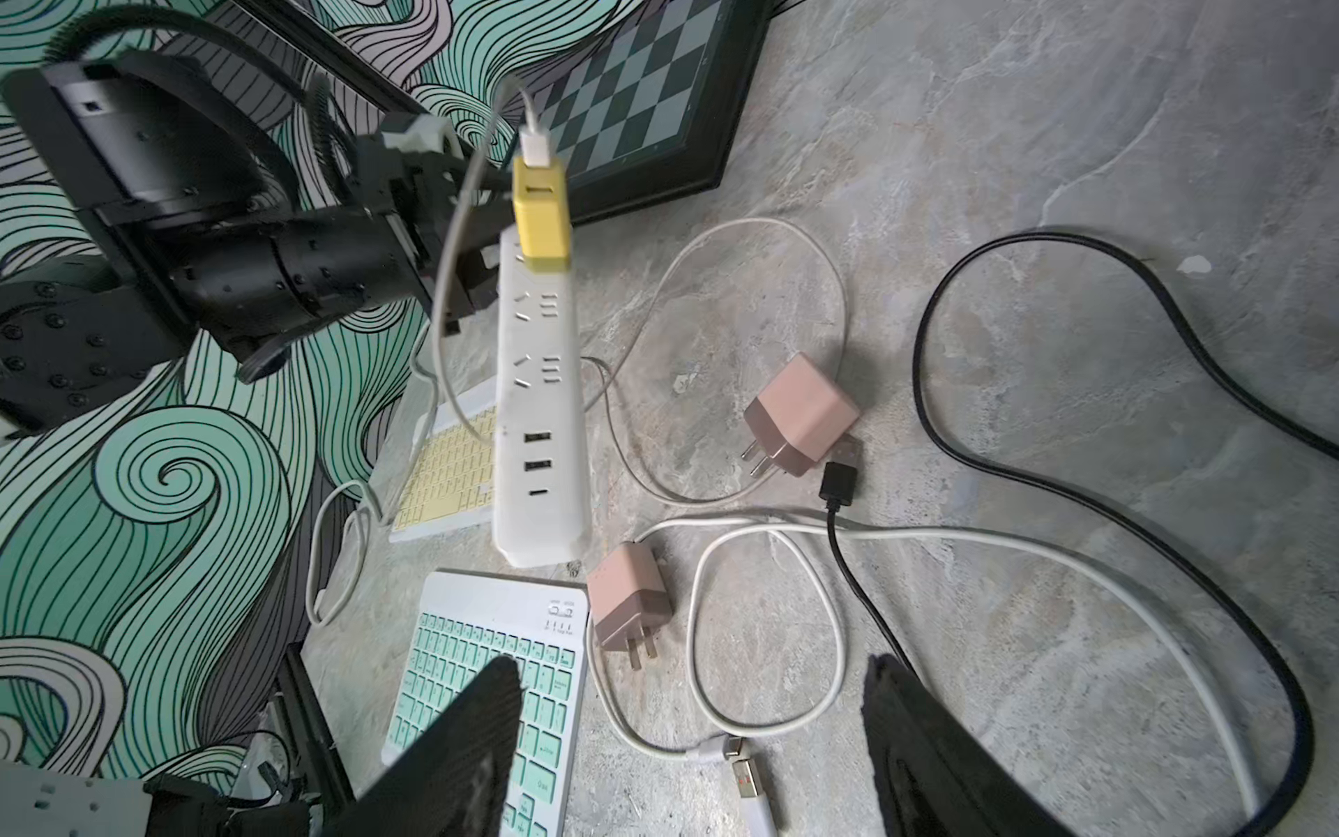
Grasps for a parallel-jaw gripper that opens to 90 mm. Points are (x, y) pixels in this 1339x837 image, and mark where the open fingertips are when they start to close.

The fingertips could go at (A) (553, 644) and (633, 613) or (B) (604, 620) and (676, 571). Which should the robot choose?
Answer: B

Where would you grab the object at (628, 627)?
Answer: [[624, 534], [662, 667]]

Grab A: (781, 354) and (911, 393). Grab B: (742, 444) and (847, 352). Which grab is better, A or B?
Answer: B

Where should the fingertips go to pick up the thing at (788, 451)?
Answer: [[773, 472], [866, 393]]

